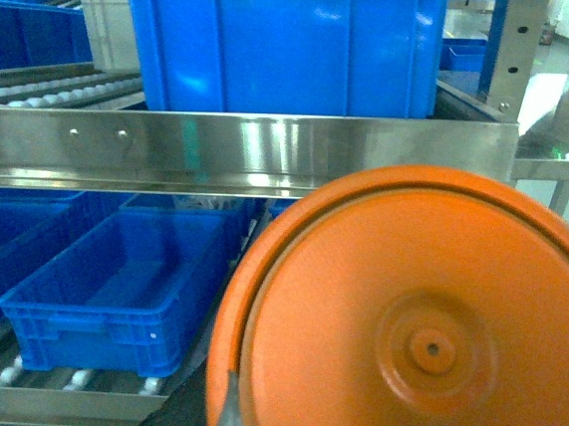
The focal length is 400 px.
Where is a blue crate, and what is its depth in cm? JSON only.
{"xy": [293, 32], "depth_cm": 41.1}
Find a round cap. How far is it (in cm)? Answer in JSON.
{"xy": [413, 296], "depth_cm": 11.1}
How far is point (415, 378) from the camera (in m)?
0.10
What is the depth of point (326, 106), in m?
0.44
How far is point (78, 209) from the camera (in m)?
1.21
